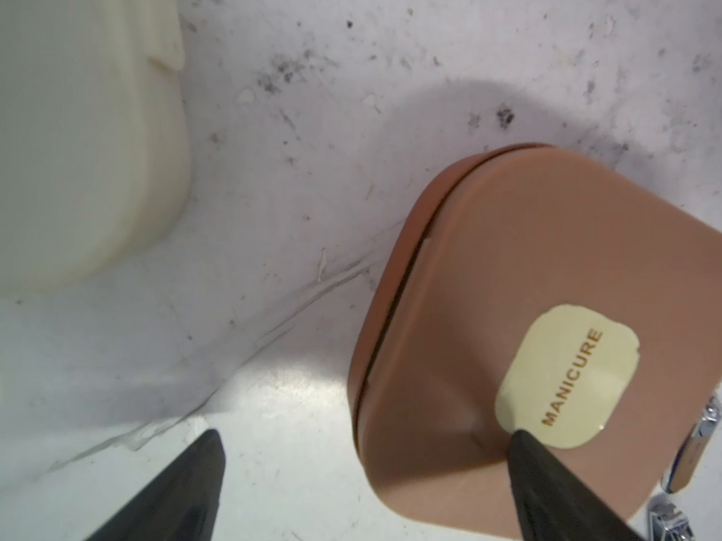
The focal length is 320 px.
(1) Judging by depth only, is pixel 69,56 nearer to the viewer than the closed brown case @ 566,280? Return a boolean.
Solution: True
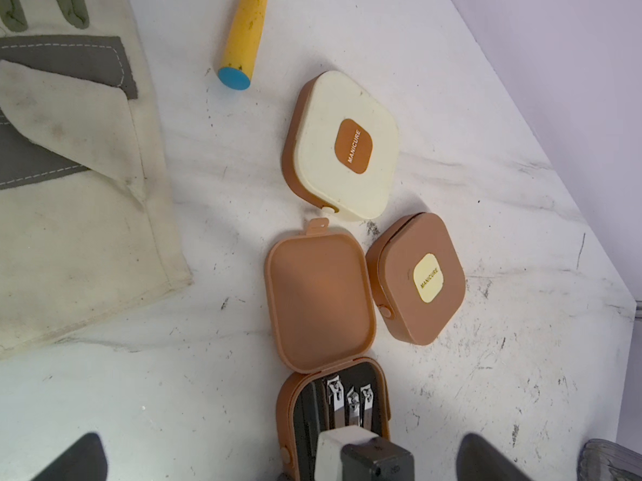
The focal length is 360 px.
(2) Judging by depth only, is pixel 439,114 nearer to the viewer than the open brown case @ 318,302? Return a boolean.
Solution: False
